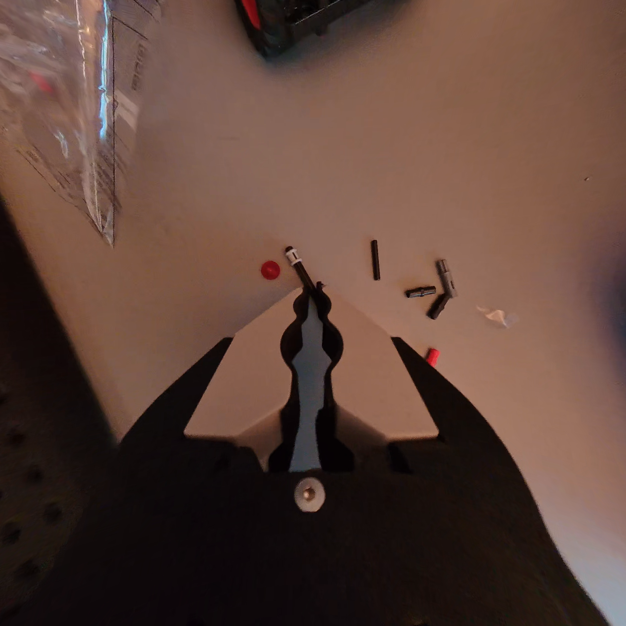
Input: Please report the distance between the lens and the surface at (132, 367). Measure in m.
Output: Somewhere near 0.156 m.
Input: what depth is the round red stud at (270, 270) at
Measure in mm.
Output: 157 mm.
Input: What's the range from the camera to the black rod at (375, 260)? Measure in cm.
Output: That's 15.6 cm.
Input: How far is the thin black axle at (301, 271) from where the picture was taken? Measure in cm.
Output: 15.5 cm.
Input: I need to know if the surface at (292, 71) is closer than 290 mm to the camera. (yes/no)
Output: Yes.
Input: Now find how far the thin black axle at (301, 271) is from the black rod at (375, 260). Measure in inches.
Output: 1.7 in
